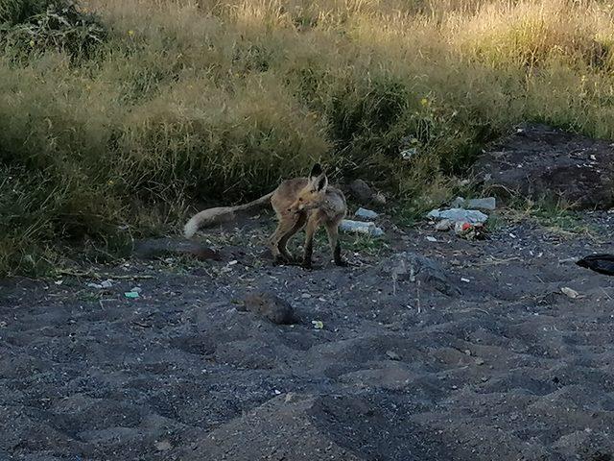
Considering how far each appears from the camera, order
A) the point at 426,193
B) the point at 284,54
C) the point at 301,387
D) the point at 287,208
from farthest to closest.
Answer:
1. the point at 284,54
2. the point at 426,193
3. the point at 287,208
4. the point at 301,387

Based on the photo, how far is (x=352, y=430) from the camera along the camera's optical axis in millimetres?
3027

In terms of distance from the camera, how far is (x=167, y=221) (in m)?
6.12

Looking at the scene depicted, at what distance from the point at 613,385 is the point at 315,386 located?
51.2 inches

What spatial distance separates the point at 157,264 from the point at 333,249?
1.12 meters

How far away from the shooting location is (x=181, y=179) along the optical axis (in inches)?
254

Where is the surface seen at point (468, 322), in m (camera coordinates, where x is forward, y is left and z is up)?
(4.43, -0.82, -0.47)

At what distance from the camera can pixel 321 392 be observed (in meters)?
3.47

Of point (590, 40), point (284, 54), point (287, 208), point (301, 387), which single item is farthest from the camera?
point (590, 40)

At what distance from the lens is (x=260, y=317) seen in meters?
4.34

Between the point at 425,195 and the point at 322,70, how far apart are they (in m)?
1.76

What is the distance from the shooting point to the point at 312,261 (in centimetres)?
573

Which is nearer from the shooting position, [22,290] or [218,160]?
[22,290]

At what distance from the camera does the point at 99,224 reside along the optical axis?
5.60 meters

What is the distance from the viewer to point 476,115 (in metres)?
8.27

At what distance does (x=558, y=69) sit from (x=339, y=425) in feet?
24.3

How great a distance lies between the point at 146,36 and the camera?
8758mm

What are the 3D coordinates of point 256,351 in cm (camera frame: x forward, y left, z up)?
(399, 23, -55)

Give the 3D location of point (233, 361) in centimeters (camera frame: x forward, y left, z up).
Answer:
(393, 33, -59)

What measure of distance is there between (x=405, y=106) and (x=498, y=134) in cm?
100

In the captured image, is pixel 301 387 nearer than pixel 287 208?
Yes

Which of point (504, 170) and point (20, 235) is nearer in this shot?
point (20, 235)

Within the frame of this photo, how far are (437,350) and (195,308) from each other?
1306 mm
